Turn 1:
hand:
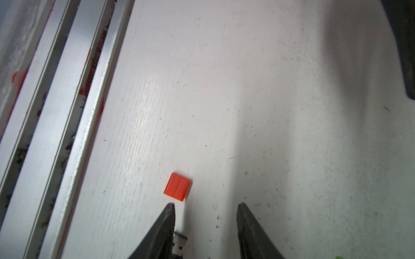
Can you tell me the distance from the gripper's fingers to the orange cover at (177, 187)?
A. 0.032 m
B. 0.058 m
A.
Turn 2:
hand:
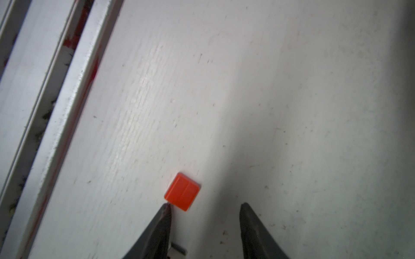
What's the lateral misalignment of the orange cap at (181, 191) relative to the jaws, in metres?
Left: 0.016 m.
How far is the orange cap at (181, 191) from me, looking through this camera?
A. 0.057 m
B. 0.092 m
B.
